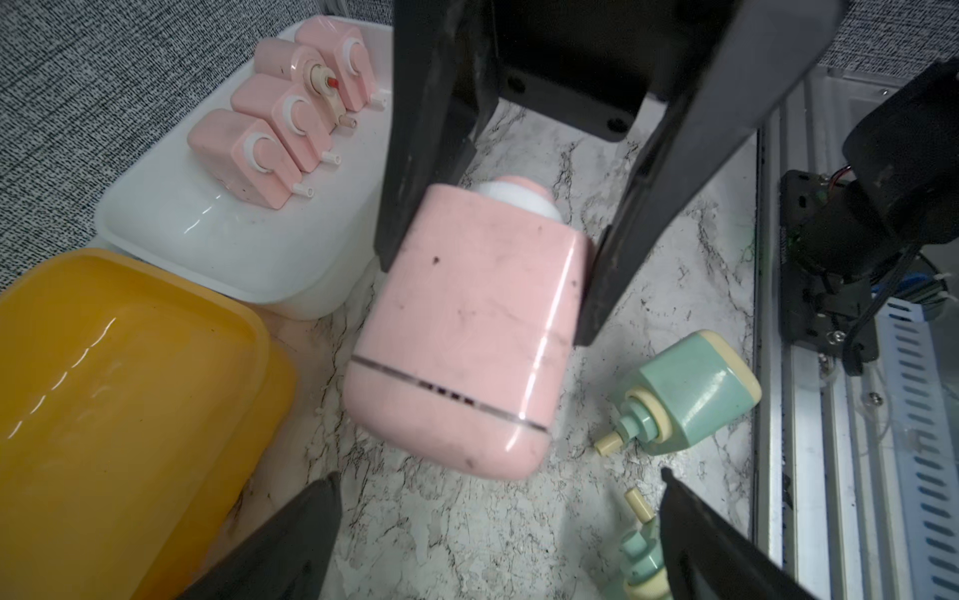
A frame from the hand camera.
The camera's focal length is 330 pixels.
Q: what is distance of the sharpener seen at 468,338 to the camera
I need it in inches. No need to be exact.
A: 3
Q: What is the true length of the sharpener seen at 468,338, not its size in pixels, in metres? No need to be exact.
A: 0.08
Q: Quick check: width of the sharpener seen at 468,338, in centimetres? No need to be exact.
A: 5
